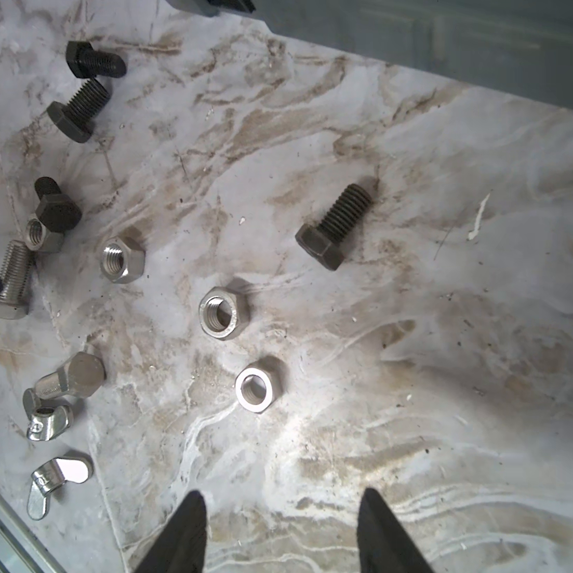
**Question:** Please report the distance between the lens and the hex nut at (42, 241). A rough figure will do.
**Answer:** 9 in

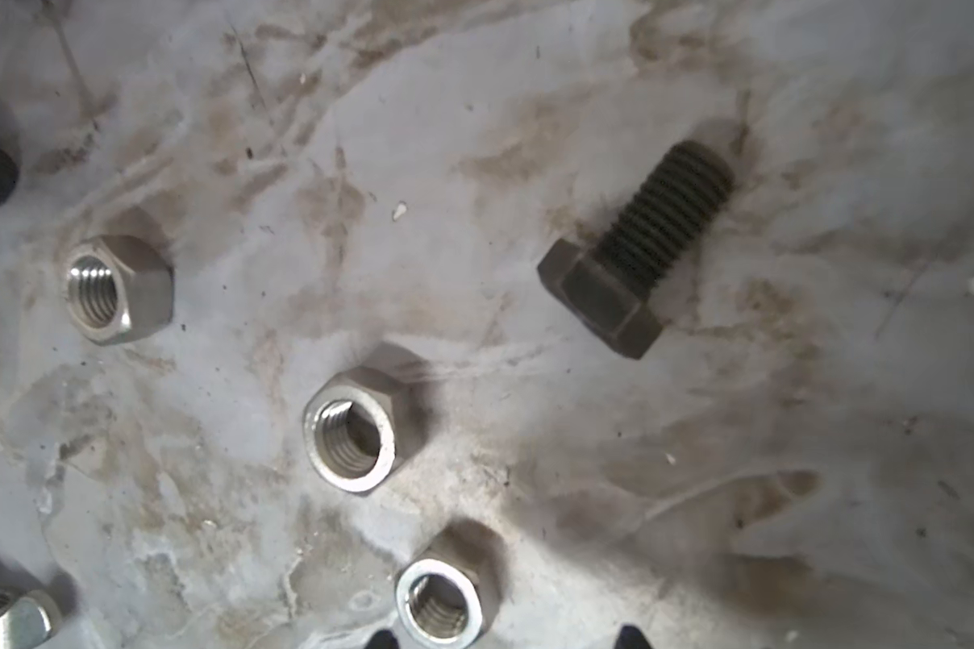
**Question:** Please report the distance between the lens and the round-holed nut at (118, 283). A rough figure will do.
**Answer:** 5 in

